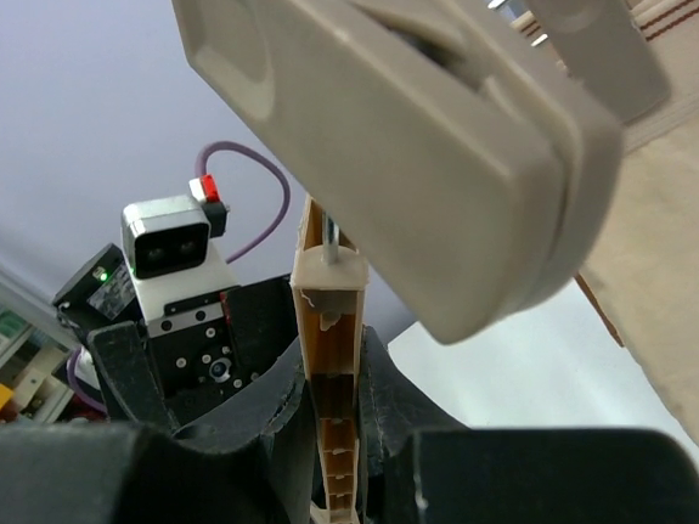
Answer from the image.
Distance from camera: which is greater, point <129, 215> or point <101, 94>?
point <101, 94>
In this picture, how far from the camera is point <615, 400> (cm)?
~43.1 cm
Let me know whether point <49, 413> is farther from the camera than 100 cm.
yep
Find the depth of point <359, 218>. Measure in cm.
~6.8 cm
How far back from the lens is point <368, 382> (cm)?
~9.7 cm
the camera and point <16, 386> less than 100 cm apart?
nope
Based on this photo, what's the distance between point <359, 218> and point <129, 215> (cm)?
~22.4 cm
